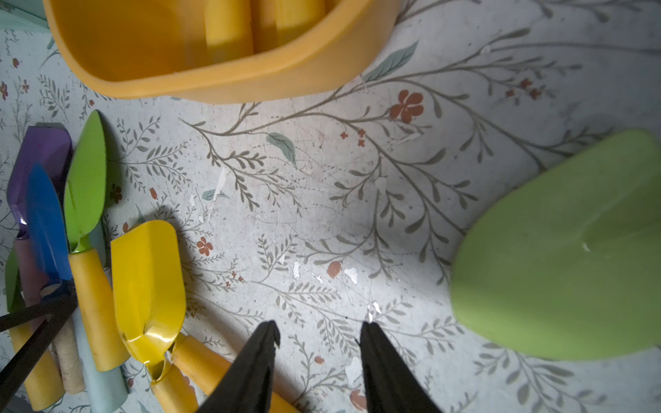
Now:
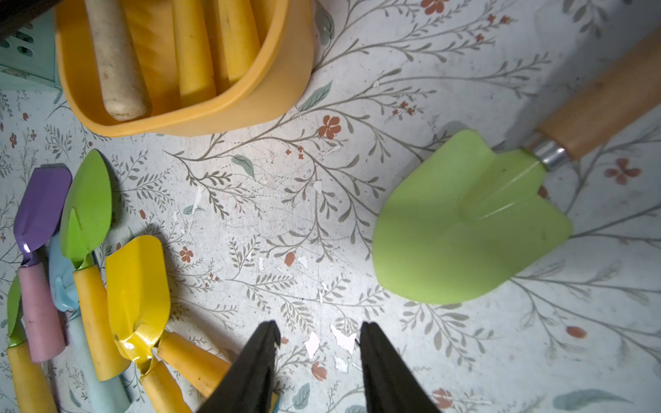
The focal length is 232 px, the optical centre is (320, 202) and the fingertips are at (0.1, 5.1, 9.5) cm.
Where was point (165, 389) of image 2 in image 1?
[179, 397]
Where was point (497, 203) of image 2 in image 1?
out of view
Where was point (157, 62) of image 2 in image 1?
[176, 3]
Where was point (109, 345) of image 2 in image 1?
[109, 337]
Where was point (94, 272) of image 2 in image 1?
[92, 257]
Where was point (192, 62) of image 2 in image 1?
[225, 3]
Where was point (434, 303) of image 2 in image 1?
[528, 352]
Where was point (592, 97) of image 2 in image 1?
out of view
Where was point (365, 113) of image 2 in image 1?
[462, 91]
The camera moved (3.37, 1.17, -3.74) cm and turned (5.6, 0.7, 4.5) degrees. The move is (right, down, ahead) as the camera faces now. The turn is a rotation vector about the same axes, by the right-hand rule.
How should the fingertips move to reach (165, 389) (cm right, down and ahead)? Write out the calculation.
Match in image 1: (179, 397)
Lens distortion: small
Without the rotation = (179, 397) rotated by (-5.6, -0.7, -4.5) degrees = (179, 453)
Disparity in y = 453 − 389 = 64 px
Pixels from centre = 453 − 202 = 251 px
Depth = (focal length × move down − pixels from centre × move ahead) ÷ disparity = (232 × 1.17 − 251 × (-3.74)) ÷ 64 = (271.44 − (-938.74)) ÷ 64 = 1210.18 ÷ 64 = 18.9 cm
Right of the camera ≈ -12.6 cm
Down from the camera ≈ 14.2 cm
From the fingertips = (right, down, depth) − fingertips = (-12.6, 14.2, 18.9) − (0.1, 5.1, 9.5) = (-12.7, 9.1, 9.4) cm
Would closing now pinch that exact spot? no
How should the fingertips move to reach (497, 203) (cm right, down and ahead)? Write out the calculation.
Match in image 1: out of view, so can't triangulate
Estimated depth ≈ 12.7 cm
Right of the camera = (x − centre x) × depth ÷ focal length = (497 − 320) × 12.7 ÷ 232 = 9.7 cm
Down from the camera = (y − centre y) × depth ÷ focal length = (203 − 202) × 12.7 ÷ 232 = 0.1 cm
From the fingertips = (right, down, depth) − fingertips = (9.7, 0.1, 12.7) − (0.1, 5.1, 9.5) = (9.6, -5.0, 3.2) cm
Would closing now pinch that exact spot? no
